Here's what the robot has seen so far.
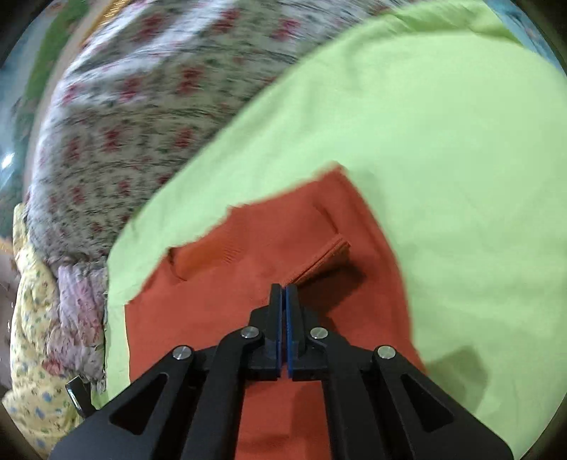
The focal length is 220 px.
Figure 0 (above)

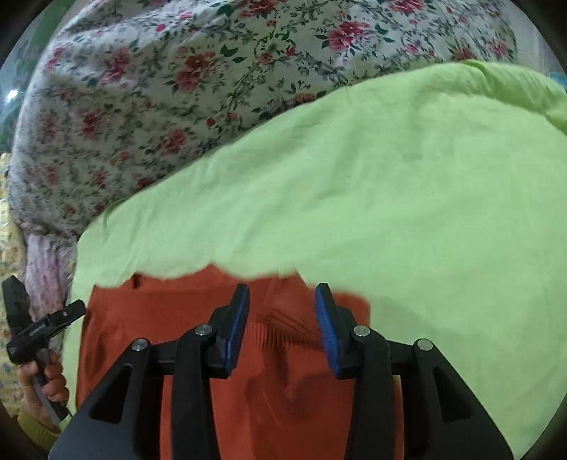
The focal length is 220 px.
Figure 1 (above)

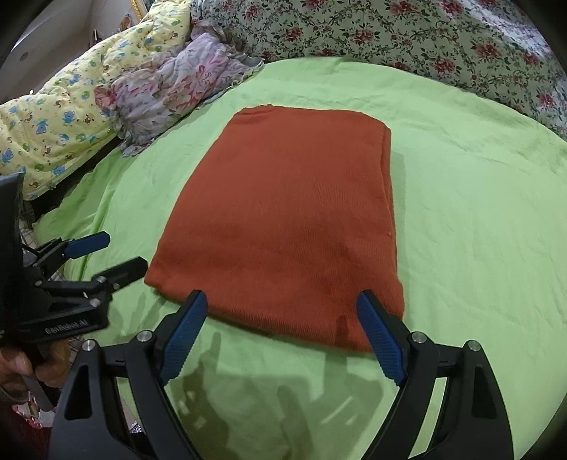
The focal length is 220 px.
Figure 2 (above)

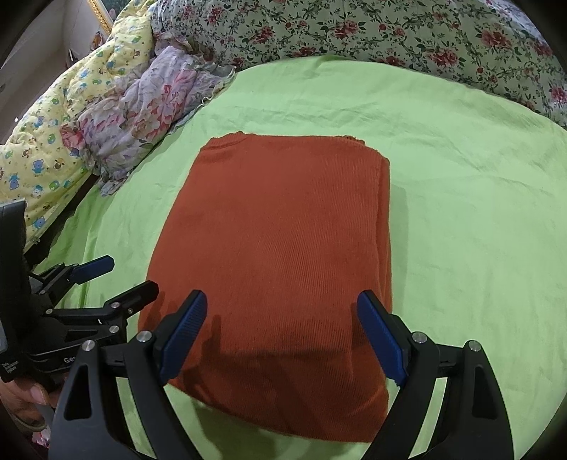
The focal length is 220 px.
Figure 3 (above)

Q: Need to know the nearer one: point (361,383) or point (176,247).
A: point (361,383)
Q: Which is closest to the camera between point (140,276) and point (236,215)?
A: point (236,215)
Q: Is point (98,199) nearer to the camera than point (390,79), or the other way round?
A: point (390,79)
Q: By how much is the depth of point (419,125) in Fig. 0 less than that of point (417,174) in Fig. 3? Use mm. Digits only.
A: 41
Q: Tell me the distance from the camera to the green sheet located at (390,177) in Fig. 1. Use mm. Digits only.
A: 173
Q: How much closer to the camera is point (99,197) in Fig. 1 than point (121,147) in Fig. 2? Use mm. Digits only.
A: 125
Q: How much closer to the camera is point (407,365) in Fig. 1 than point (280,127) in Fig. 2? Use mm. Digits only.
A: 205
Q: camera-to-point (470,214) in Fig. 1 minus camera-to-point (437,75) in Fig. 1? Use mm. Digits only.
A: -42
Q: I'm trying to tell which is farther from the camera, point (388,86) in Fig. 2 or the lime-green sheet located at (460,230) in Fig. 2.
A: point (388,86) in Fig. 2
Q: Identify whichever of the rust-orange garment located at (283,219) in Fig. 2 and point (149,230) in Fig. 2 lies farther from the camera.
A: point (149,230) in Fig. 2
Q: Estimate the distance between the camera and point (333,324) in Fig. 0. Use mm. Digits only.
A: 146
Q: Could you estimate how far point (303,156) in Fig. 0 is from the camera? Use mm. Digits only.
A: 240
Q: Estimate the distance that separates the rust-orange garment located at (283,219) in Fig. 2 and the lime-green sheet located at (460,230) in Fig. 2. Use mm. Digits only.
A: 191
